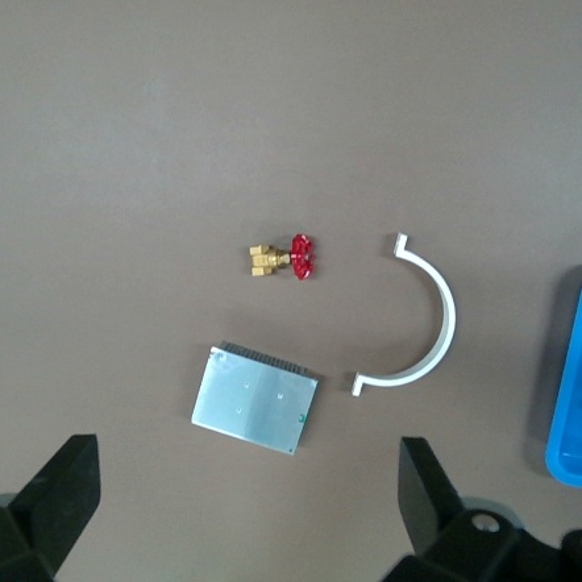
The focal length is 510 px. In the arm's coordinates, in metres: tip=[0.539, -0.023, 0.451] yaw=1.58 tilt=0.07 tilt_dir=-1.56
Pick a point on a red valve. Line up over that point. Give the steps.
Red valve: at (300, 245)
Where the gripper would land: (300, 289)
Gap right in the image ≈ 0.001 m
Gap up in the image ≈ 0.054 m
Image right, in the arm's axes = (cos(yaw), sin(yaw)) = (cos(1.58), sin(1.58)) = (-0.009, 1.000)
Image up, in the arm's axes = (-sin(yaw), cos(yaw)) = (-1.000, -0.009)
Move = gap right × image right + gap up × image up = 0.001 × (-0.009, 1.000) + 0.054 × (-1.000, -0.009) = (-0.054, 0.001) m
New position = tip + move = (0.539, -0.023) + (-0.054, 0.001) = (0.485, -0.022) m
Distance to move = √((-0.054)² + 0.001²) = 0.054 m
Lined up already (within 0.02 m)? 0.054 ≥ 0.02, so no
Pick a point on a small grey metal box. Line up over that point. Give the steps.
Small grey metal box: at (254, 398)
Where the gripper would land: (300, 289)
Gap right in the image ≈ -0.055 m
Gap up in the image ≈ -0.124 m
Image right, in the arm's axes = (cos(yaw), sin(yaw)) = (cos(1.58), sin(1.58)) = (-0.009, 1.000)
Image up, in the arm's axes = (-sin(yaw), cos(yaw)) = (-1.000, -0.009)
Move = gap right × image right + gap up × image up = -0.055 × (-0.009, 1.000) + (-0.124) × (-1.000, -0.009) = (0.124, -0.054) m
New position = tip + move = (0.539, -0.023) + (0.124, -0.054) = (0.663, -0.077) m
Distance to move = √(0.124² + (-0.054)²) = 0.135 m
Lined up already (within 0.02 m)? 0.135 ≥ 0.02, so no
